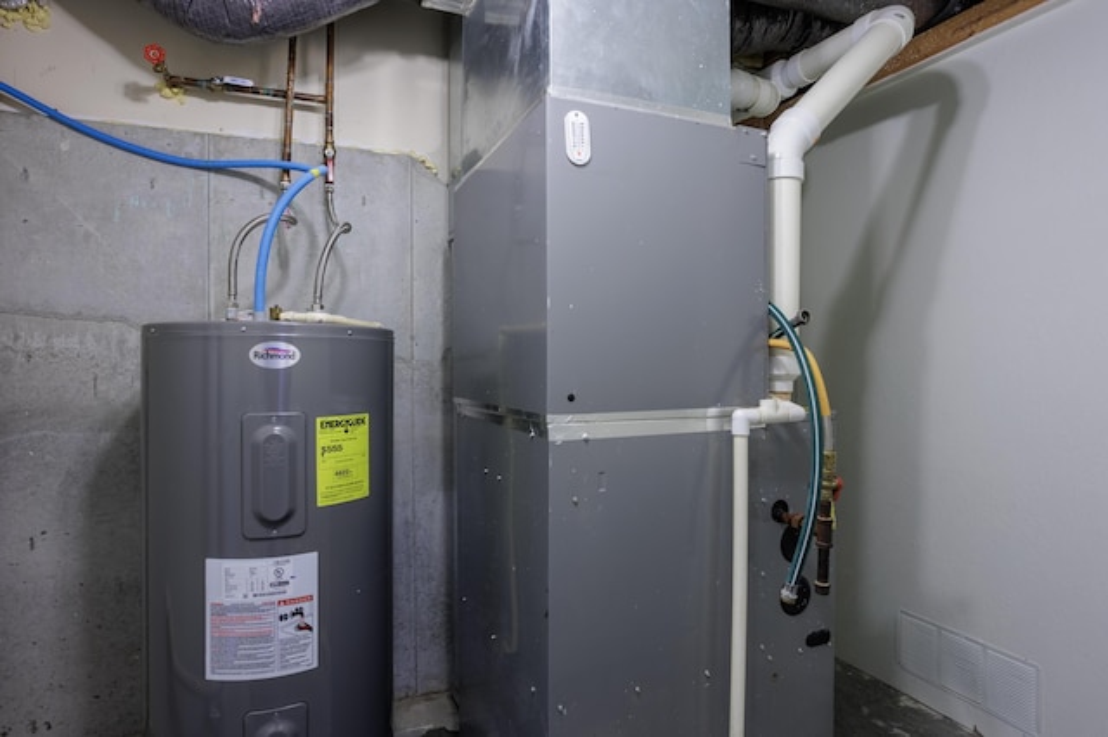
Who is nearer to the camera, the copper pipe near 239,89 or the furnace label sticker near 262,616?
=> the furnace label sticker
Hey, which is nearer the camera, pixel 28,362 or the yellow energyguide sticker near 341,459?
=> the yellow energyguide sticker near 341,459
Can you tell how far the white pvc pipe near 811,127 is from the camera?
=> approx. 1.58 m
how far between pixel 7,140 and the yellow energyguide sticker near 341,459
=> approx. 1.12 m
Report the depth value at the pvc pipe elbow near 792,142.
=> approx. 1.55 m
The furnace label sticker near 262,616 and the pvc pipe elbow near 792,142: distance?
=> approx. 1.46 m
